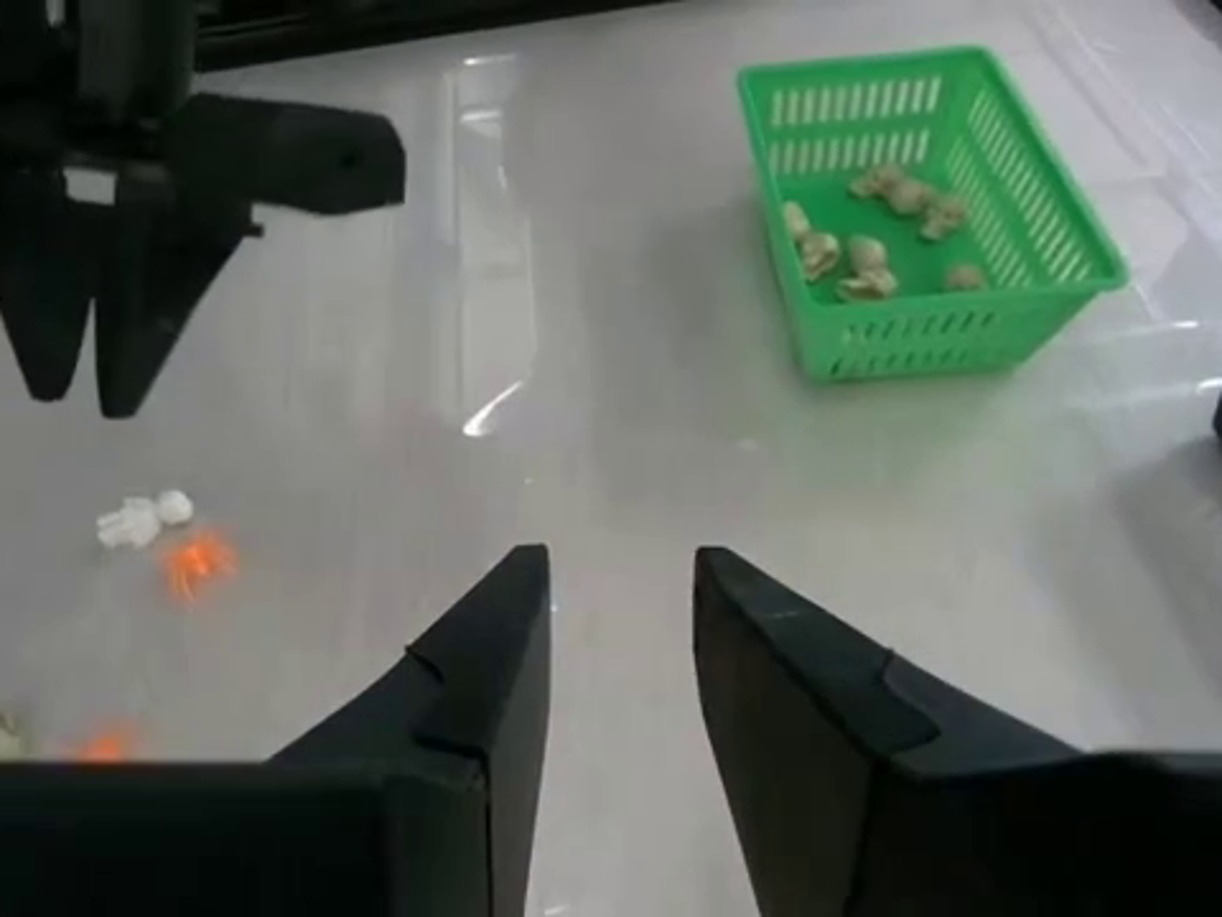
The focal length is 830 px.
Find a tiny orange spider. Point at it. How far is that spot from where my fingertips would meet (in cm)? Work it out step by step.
Where the fingertips would meet: at (639, 598), depth ≈ 10.9 cm
Tiny orange spider: at (199, 561), depth ≈ 31.8 cm
Ahead = object depth − fingertip depth = 31.8 − 10.9 = 20.9 cm
Right of the fingertips ≈ -14.8 cm
Down from the fingertips ≈ 2.2 cm
Total distance = √(ahead² + right² + down²) = √(20.9² + (-14.8)² + 2.2²) = 25.7 cm
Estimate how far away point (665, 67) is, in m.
0.48
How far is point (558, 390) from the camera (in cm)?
35.0
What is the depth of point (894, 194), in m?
0.38
